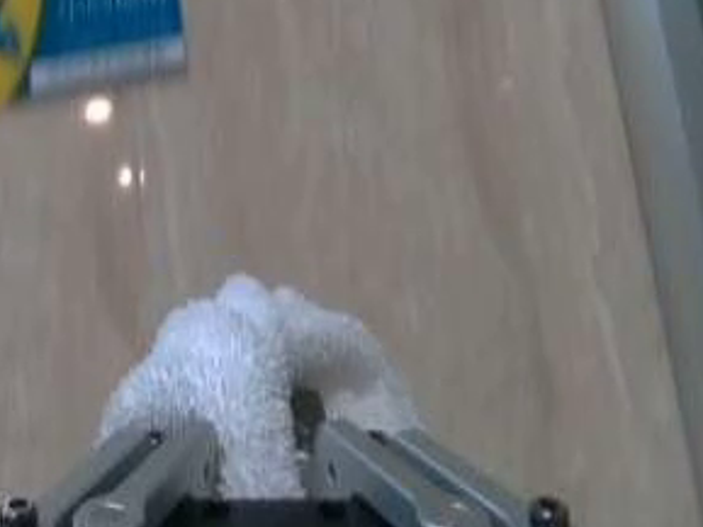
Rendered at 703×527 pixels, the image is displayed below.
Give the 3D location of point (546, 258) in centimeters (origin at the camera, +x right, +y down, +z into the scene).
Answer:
(9.2, -0.3, 40.8)

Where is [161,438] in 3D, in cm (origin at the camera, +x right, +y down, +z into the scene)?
(-4.0, 2.8, 16.5)

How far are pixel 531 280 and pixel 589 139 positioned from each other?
63mm

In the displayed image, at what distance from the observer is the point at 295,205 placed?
389mm

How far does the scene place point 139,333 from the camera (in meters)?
0.370

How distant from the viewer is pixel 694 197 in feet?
1.350

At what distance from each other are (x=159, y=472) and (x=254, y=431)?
0.031 m

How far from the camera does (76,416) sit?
36.1 centimetres

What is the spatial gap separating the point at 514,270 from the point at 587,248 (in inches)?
1.47

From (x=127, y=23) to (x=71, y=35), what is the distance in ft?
0.094

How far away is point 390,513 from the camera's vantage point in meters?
0.153

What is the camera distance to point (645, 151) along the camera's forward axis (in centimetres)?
41.9

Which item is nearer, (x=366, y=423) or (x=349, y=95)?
(x=366, y=423)

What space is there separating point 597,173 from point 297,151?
0.489 feet

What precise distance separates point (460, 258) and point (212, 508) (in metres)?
0.262

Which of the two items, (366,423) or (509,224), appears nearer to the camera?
(366,423)

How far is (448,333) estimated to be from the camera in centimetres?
39.6

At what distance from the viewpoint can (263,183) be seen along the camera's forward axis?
387 mm

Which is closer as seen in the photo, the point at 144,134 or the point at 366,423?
the point at 366,423

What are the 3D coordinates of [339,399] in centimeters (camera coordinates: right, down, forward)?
(-0.4, 2.5, 20.4)

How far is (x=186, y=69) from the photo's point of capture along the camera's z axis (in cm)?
38.4
